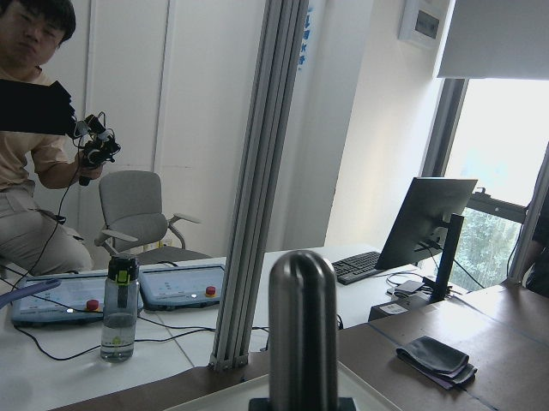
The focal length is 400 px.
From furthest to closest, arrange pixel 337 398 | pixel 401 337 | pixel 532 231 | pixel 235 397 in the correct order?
1. pixel 532 231
2. pixel 401 337
3. pixel 235 397
4. pixel 337 398

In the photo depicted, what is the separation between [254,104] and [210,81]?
7.111 ft

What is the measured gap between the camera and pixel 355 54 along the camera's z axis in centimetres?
246.9

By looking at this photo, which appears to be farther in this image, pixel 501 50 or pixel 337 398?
pixel 501 50

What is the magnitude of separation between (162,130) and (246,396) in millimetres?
2139

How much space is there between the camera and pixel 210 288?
45.90 inches

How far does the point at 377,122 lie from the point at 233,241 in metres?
2.254

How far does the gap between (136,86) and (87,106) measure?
1.021 feet

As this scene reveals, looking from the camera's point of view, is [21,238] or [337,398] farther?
[21,238]

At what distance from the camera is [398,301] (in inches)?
48.88

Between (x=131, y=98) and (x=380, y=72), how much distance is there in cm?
156.3

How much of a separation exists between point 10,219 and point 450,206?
1.503 metres

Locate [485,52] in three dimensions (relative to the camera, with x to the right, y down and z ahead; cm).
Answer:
(140.0, -103.2, 264.0)

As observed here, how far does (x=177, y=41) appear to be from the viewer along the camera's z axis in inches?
96.36

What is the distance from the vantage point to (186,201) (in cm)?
278.2

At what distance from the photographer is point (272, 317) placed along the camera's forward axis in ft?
0.397

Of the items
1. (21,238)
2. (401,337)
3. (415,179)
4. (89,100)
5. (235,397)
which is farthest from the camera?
(89,100)

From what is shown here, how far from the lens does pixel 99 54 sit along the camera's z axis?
2.217 metres

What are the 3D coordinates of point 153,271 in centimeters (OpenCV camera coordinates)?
(-38.4, 20.2, 125.8)

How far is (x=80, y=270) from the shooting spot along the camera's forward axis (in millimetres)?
1302

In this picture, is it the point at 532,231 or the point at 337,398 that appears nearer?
the point at 337,398

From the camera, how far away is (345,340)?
35.42 inches

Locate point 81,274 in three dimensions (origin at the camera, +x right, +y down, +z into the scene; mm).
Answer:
(-558, 192, 1149)
